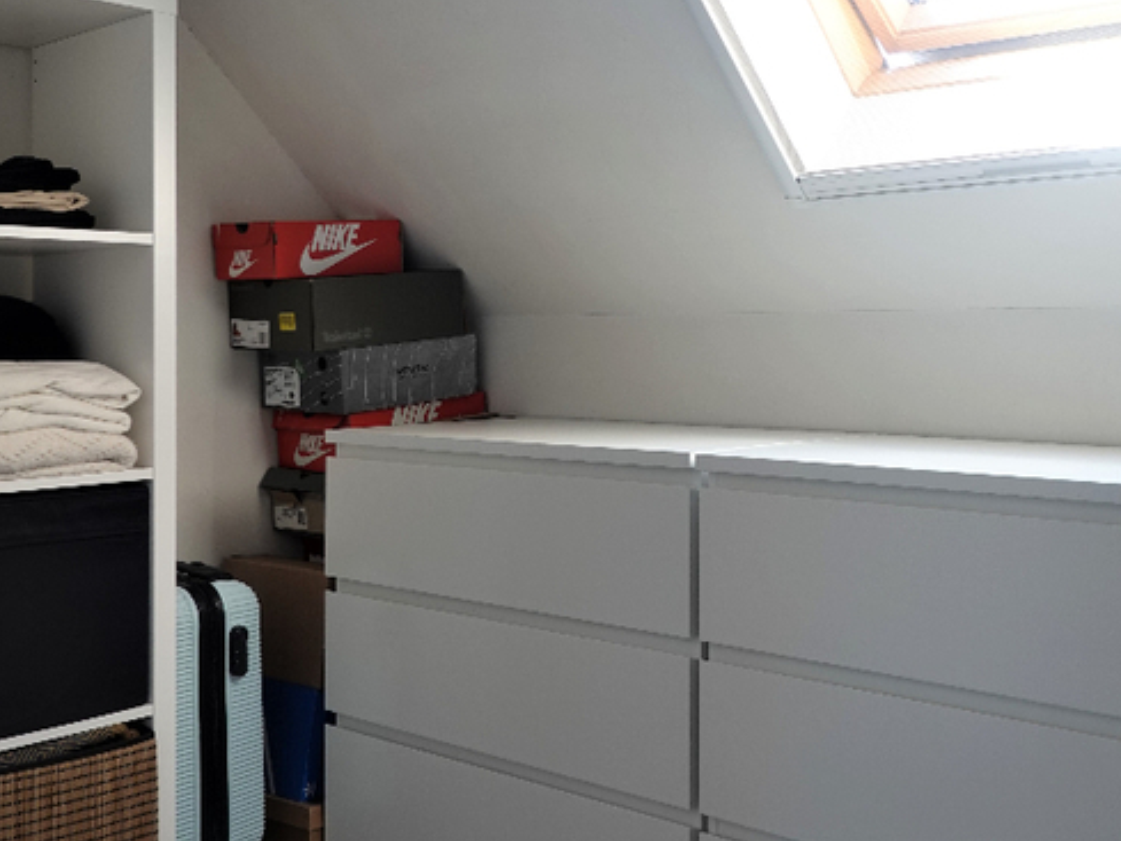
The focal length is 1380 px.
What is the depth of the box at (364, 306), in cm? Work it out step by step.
Edge pixels: (229, 323), (468, 303)
Physical span: about 46.2 cm
Span in the image = sqrt((468 - 229)^2 + (323 - 303)^2) = 240 px
Depth = focal length * physical span / span in the image = 1380 * 46.2 / 240 = 265.7 cm
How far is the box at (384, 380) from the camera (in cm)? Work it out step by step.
Edge pixels: (261, 391), (480, 368)
Physical span: about 42.3 cm
Span in the image = sqrt((480 - 261)^2 + (391 - 368)^2) = 220 px
Depth = focal length * physical span / span in the image = 1380 * 42.3 / 220 = 265.3 cm
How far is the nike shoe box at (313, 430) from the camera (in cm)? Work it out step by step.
Edge pixels: (274, 432), (487, 413)
Physical span: about 40.6 cm
Span in the image = sqrt((487 - 274)^2 + (432 - 413)^2) = 214 px
Depth = focal length * physical span / span in the image = 1380 * 40.6 / 214 = 261.8 cm
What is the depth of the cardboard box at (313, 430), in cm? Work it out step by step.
Edge pixels: (275, 432), (488, 412)
Physical span: about 40.6 cm
Span in the image = sqrt((488 - 275)^2 + (432 - 412)^2) = 214 px
Depth = focal length * physical span / span in the image = 1380 * 40.6 / 214 = 261.8 cm
